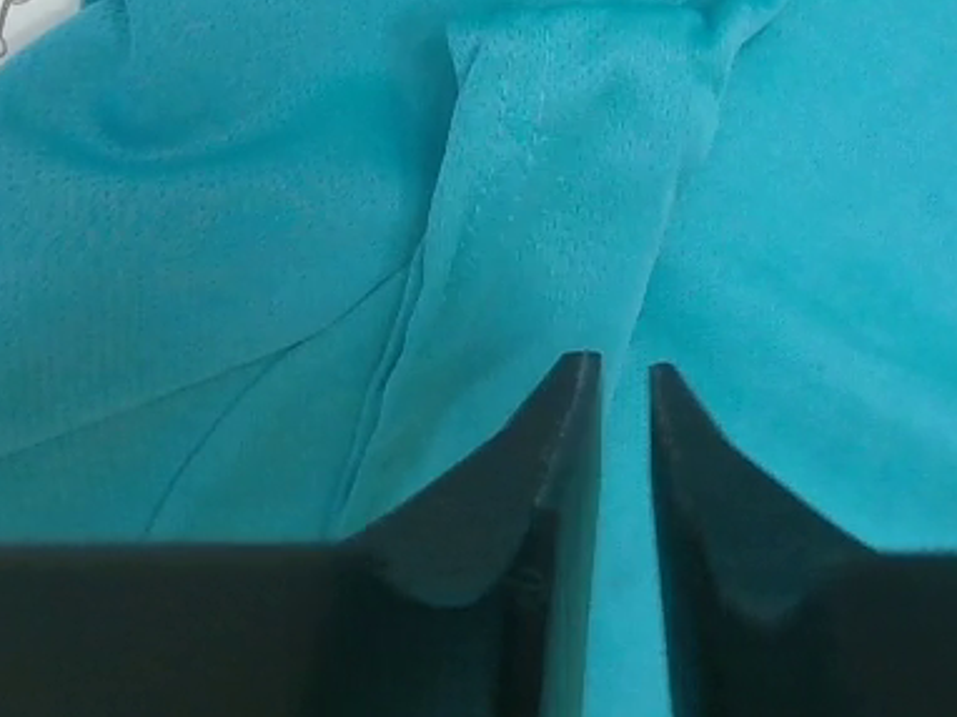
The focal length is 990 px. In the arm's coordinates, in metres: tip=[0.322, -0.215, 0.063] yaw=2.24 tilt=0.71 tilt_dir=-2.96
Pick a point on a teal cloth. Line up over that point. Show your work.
Teal cloth: pixel (923, 48)
Going straight down, the gripper lands at: (550, 312)
Error right in the image ≈ 0.087 m
Error up in the image ≈ 0.045 m
Image right, in the arm's axes = (cos(yaw), sin(yaw)) = (cos(2.24), sin(2.24)) = (-0.620, 0.784)
Image up, in the arm's axes = (-sin(yaw), cos(yaw)) = (-0.784, -0.620)
Move = error right × image right + error up × image up = 0.087 × (-0.620, 0.784) + 0.045 × (-0.784, -0.620) = (-0.089, 0.040) m
New position = tip + move = (0.322, -0.215) + (-0.089, 0.040) = (0.233, -0.175) m
Length of the move = √((-0.089)² + 0.040²) = 0.098 m
Lined up already (within 0.02 m)? 0.098 ≥ 0.02, so no
